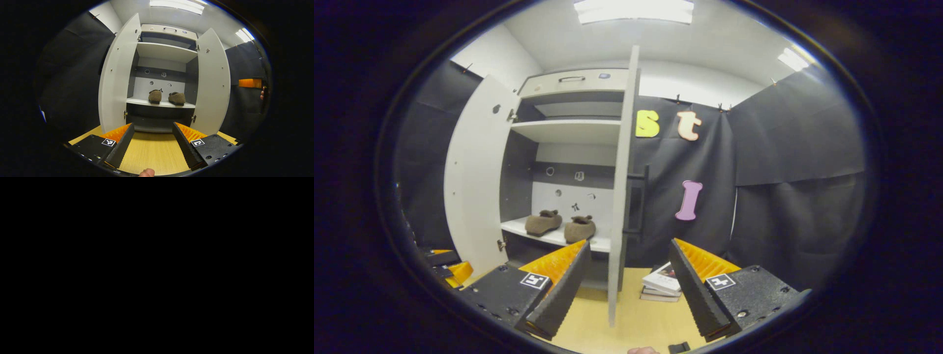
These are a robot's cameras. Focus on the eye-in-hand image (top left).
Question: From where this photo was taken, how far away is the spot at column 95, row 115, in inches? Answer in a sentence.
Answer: The range from the camera to the spot at column 95, row 115 is 29.1 in.

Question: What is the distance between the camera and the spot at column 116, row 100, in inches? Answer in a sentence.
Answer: The range from the camera to the spot at column 116, row 100 is 11.7 in.

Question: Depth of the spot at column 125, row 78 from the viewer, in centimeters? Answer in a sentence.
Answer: Relative to the camera, the spot at column 125, row 78 sits at a depth of 37.4 cm.

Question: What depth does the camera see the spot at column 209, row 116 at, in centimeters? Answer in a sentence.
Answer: The z-distance from the camera to the spot at column 209, row 116 is 31.9 cm.

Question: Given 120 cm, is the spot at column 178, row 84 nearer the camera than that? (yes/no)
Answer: Yes.

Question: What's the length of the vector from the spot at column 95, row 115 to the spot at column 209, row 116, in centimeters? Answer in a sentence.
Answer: In the real scene, the spot at column 95, row 115 and the spot at column 209, row 116 are separated by 118.0 cm, point to point.

